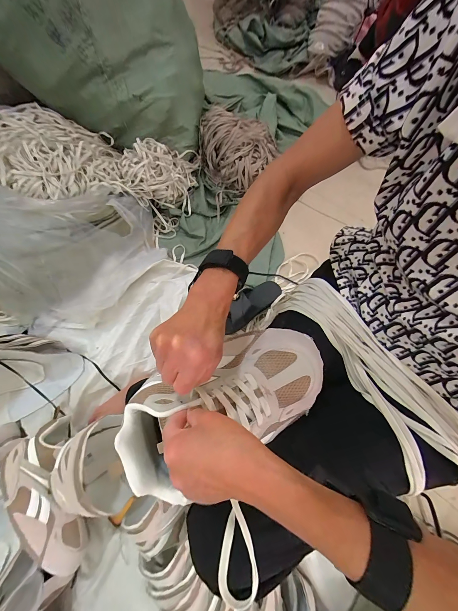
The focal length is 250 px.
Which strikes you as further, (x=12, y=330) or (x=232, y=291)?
(x=12, y=330)

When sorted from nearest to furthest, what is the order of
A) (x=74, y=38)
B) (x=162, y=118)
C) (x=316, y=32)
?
(x=74, y=38) → (x=162, y=118) → (x=316, y=32)

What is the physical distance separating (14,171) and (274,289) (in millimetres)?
753

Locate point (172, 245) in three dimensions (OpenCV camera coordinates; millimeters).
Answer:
(-188, -201, 822)

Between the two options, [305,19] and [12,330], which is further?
[305,19]

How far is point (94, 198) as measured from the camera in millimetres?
640

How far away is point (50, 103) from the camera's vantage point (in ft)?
2.44

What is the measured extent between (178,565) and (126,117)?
3.511ft

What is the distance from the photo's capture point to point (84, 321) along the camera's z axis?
697 millimetres

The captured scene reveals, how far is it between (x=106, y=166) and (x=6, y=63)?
348 millimetres

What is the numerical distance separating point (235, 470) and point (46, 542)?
1.726ft

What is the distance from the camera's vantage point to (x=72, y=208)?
603 mm

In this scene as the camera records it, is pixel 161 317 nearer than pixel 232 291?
No

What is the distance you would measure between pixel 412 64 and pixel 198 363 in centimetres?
29.4

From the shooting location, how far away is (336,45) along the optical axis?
1.05 metres

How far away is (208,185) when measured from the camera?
84.8 cm

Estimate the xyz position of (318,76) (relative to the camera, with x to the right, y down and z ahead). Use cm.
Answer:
(39.7, -101.6, 108.8)

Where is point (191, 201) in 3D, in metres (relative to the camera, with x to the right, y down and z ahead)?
(-0.133, -0.368, 0.868)

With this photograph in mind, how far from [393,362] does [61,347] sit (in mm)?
759

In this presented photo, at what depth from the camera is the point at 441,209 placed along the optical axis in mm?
198

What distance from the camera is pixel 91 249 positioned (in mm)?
660

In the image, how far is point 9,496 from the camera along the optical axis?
0.43 m

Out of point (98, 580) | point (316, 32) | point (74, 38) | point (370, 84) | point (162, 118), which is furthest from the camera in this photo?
point (316, 32)
